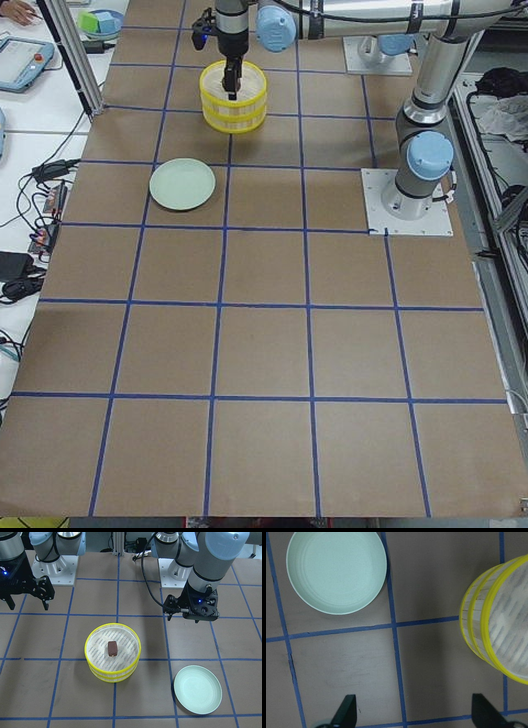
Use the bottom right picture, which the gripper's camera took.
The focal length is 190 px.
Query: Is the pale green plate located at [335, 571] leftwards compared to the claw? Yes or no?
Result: Yes
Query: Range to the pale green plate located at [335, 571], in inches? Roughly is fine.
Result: 16
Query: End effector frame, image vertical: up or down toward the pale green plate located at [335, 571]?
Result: up
